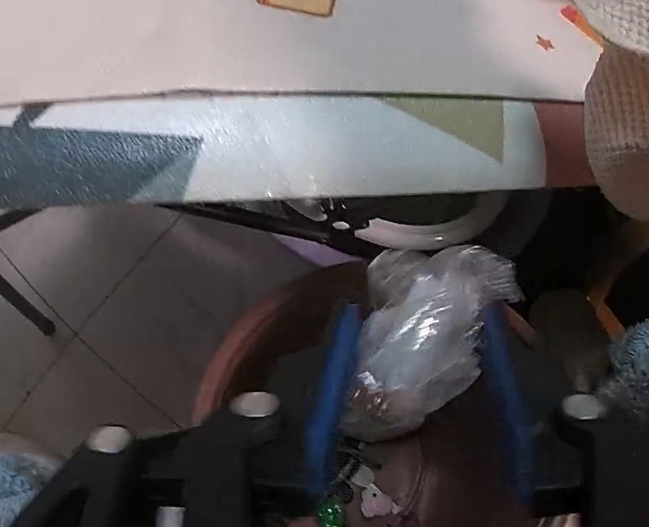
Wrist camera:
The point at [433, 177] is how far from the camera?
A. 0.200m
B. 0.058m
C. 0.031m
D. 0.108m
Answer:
A.
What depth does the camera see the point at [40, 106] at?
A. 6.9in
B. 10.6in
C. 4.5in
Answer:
A.
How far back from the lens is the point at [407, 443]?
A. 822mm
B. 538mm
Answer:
B.
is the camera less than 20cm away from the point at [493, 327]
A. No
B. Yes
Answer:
B.
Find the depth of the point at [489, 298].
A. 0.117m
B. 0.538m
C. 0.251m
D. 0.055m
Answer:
A.
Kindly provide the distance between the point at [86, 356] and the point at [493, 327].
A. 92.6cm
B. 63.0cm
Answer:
B.
